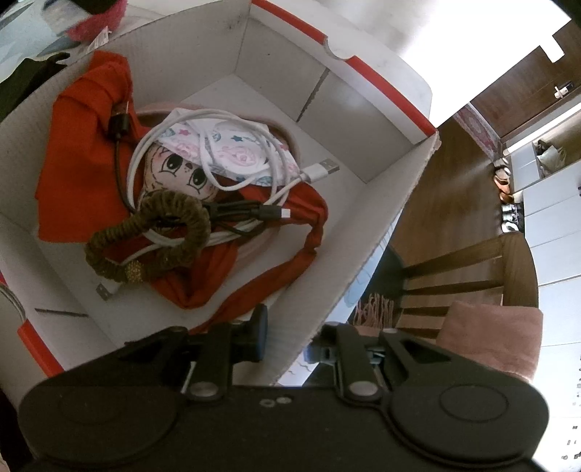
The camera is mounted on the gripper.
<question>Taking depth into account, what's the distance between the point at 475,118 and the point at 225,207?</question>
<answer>About 2946 mm</answer>
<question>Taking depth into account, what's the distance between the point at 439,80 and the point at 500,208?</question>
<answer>About 1522 mm</answer>
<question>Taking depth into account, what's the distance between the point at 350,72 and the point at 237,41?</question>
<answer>About 122 mm</answer>
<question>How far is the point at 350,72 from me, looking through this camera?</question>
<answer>About 178 mm</answer>
